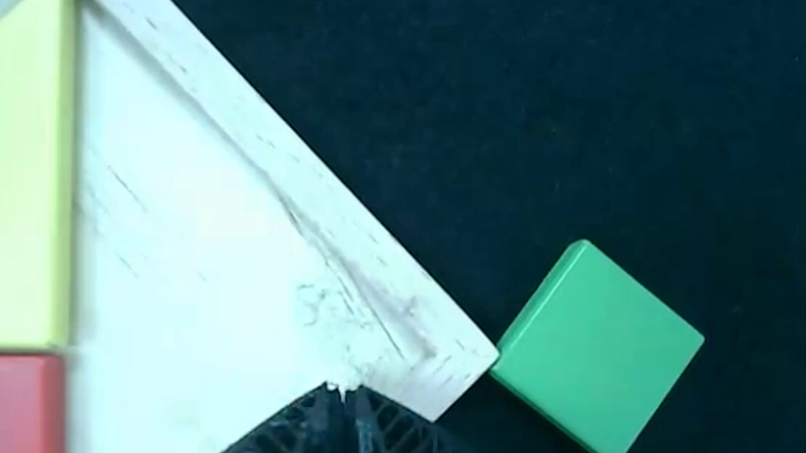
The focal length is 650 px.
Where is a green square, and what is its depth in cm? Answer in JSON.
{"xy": [600, 350], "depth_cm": 14.2}
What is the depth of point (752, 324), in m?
0.156
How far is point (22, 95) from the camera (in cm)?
13.0
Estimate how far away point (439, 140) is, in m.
0.144
